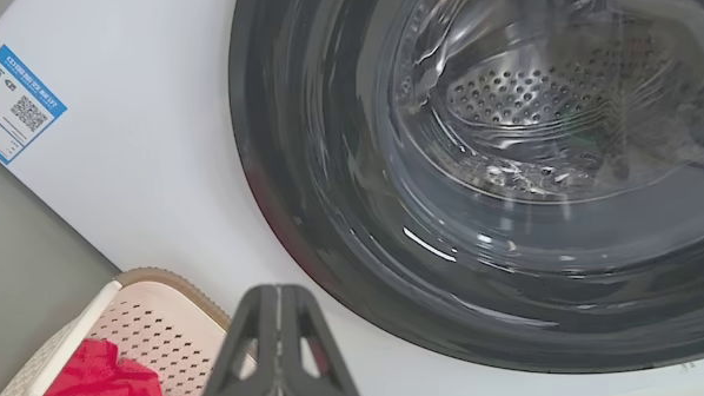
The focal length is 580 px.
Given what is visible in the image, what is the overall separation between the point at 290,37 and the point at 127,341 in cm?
29.6

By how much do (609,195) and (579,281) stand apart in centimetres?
7.3

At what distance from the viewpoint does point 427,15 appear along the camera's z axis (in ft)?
1.31

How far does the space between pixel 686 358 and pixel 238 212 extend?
0.39 metres

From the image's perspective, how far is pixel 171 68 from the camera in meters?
0.42

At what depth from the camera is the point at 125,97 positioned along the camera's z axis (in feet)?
1.43

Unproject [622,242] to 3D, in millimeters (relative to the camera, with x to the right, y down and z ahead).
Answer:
(213, 35, 479)

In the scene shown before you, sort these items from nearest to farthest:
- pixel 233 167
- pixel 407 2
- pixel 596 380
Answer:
pixel 407 2 < pixel 233 167 < pixel 596 380

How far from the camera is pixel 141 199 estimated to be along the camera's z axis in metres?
0.50

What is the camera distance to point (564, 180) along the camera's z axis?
48.3 centimetres

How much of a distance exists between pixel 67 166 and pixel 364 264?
27.8 cm

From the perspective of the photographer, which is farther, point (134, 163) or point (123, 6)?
point (134, 163)

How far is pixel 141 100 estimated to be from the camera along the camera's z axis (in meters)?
0.44

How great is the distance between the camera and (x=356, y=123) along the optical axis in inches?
16.77

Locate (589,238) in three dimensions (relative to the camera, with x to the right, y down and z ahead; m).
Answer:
(0.191, 0.033, 0.487)

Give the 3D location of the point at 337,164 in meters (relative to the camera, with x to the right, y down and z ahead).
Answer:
(-0.013, -0.026, 0.436)

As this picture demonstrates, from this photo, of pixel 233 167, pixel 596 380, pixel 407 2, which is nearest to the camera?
pixel 407 2

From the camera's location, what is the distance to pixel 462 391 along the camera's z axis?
1.952 ft

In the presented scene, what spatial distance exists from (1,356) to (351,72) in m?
0.37

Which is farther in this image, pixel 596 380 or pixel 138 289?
pixel 596 380

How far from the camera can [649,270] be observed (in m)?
0.47

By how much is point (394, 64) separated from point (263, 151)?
11.4cm
